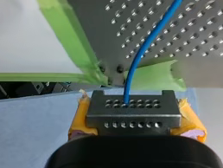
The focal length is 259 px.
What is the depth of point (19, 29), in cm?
36.7
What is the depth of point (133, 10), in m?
0.30
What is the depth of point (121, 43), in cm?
33.9
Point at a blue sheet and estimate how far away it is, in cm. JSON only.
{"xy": [9, 132], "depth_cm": 50.9}
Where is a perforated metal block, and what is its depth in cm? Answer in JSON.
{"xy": [134, 110], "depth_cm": 11.4}
